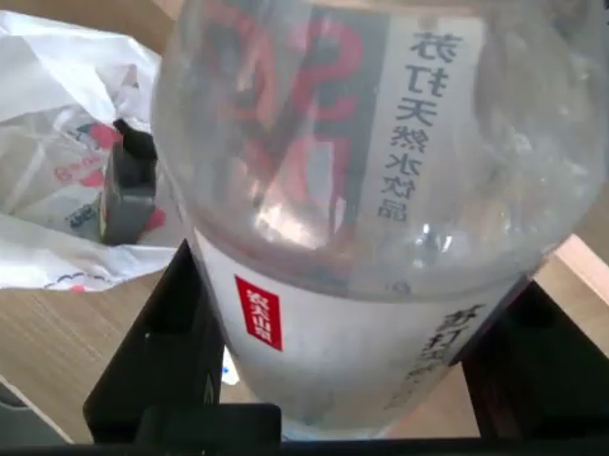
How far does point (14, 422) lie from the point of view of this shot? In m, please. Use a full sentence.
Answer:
The camera sees point (14, 422) at a depth of 0.838 metres.
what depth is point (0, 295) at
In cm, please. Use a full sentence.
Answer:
Seen from the camera, point (0, 295) lies at a depth of 35.1 centimetres.
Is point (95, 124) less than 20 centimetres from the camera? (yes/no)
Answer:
no
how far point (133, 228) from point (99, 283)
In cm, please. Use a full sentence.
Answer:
The real-world distance between point (133, 228) and point (99, 283) is approximately 6.0 centimetres.
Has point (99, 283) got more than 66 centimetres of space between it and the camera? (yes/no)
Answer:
no
